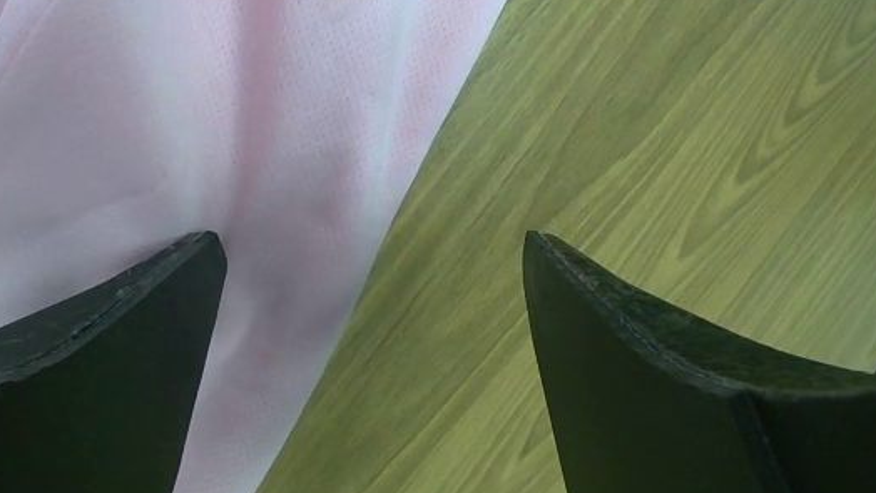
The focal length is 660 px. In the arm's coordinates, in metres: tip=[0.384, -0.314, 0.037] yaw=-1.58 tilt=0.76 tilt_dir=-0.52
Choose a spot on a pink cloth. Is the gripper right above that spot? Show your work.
Pink cloth: pixel (191, 14)
Going straight down, the gripper lands at: (353, 230)
Gap right in the image ≈ -0.034 m
Gap up in the image ≈ 0.052 m
Image right, in the arm's axes = (cos(yaw), sin(yaw)) = (cos(-1.58), sin(-1.58)) = (-0.009, -1.000)
Image up, in the arm's axes = (-sin(yaw), cos(yaw)) = (1.000, -0.009)
Move = gap right × image right + gap up × image up = -0.034 × (-0.009, -1.000) + 0.052 × (1.000, -0.009) = (0.052, 0.034) m
Target = tip + move = (0.384, -0.314) + (0.052, 0.034) = (0.436, -0.280) m
Distance to move = √(0.052² + 0.034²) = 0.062 m
Lined up (within 0.02 m)? 0.062 ≥ 0.02, so no
